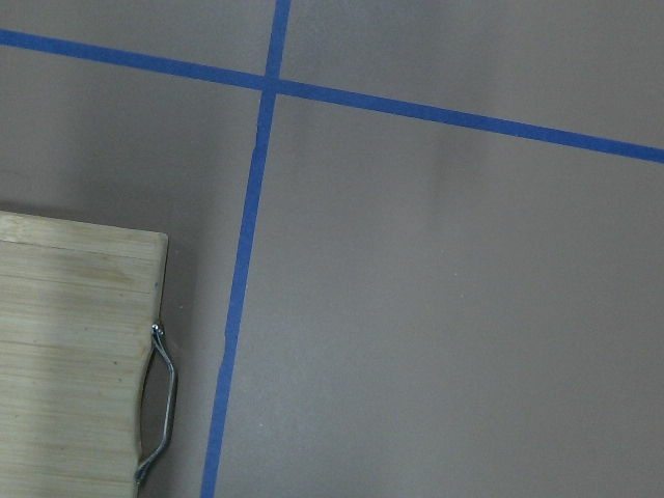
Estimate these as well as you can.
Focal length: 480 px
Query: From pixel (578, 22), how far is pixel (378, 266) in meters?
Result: Best guess: 0.236 m.
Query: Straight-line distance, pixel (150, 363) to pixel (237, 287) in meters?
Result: Approximately 0.082 m.
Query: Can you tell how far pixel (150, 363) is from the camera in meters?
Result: 0.345 m.
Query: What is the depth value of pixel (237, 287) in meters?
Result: Depth: 0.349 m.
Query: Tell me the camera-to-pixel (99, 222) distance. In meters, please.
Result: About 0.339 m from the camera.
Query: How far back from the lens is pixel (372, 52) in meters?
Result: 0.347 m from the camera.
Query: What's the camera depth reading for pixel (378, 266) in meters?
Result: Close to 0.356 m.
